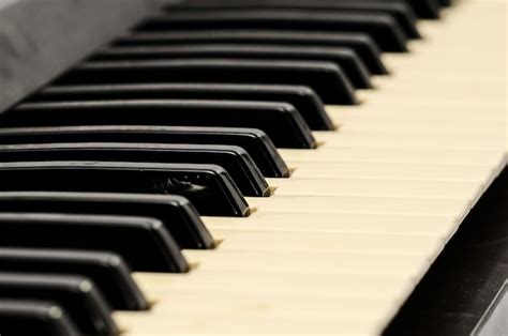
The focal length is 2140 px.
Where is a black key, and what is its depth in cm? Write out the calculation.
Pixel: (172, 115)
Opposite edges: (2, 115), (304, 121)
Apparent span = √((304 − 2)² + (121 − 115)²) = 302 px
Actual span ≈ 7.6 cm
Depth = focal length × actual span / apparent span = 2140 × 7.6 / 302 = 53.9 cm
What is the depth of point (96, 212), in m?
0.46
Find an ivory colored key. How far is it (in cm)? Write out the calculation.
Pixel: (338, 223)
Opposite edges: (203, 218), (451, 225)
Apparent span = √((451 − 203)² + (225 − 218)²) = 248 px
Actual span ≈ 5.5 cm
Depth = focal length × actual span / apparent span = 2140 × 5.5 / 248 = 47.5 cm
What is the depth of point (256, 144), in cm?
50.9
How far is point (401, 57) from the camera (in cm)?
62.6
